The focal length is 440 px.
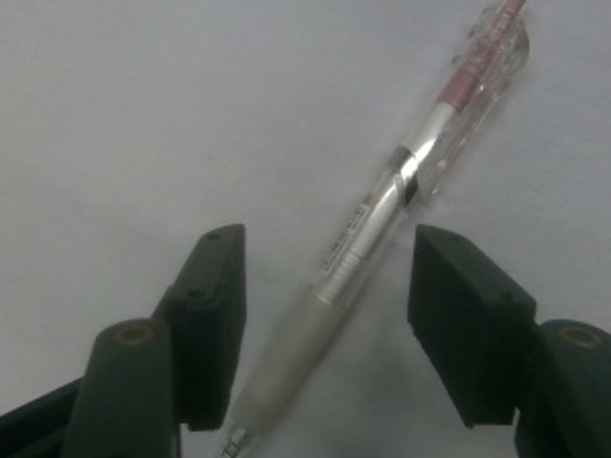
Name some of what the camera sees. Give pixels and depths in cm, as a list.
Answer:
- pen [387, 206]: 11.5 cm

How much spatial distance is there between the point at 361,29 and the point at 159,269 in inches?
3.49

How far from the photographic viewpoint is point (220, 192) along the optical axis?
125 millimetres

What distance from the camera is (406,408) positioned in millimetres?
120

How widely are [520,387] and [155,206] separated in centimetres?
10.0

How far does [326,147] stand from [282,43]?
33mm

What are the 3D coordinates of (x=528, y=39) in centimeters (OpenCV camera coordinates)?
(5.8, -5.0, 11.7)

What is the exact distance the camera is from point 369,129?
0.403ft

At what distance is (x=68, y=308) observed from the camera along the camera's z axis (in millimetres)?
128

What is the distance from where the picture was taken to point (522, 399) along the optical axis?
70mm

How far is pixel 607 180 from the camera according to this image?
4.63 inches

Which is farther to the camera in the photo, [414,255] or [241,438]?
[241,438]

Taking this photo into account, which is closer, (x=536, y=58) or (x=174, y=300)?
(x=174, y=300)

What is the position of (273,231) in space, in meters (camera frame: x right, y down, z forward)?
(-0.009, 0.001, 0.124)

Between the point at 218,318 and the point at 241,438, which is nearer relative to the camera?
the point at 218,318

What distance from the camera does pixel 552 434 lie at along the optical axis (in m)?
0.061

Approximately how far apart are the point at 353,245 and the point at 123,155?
7.2 centimetres

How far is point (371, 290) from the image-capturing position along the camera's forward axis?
12.1cm
